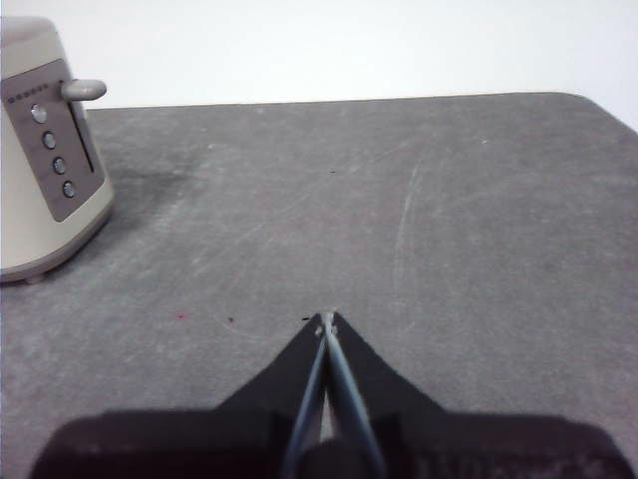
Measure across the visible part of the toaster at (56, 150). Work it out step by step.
True span ≈ 18.7 cm
Edge pixels: (56, 33), (56, 265)
Span in the image = 265 - 33 = 232 px
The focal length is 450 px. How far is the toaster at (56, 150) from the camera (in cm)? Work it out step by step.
Depth = focal length × true span / span in the image = 450 × 18.7 / 232 = 36.3 cm
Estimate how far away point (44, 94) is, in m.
0.337
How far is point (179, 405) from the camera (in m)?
0.257
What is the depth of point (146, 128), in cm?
67.7
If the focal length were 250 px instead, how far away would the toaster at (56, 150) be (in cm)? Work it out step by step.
Depth = focal length × true span / span in the image = 250 × 18.7 / 232 = 20.2 cm
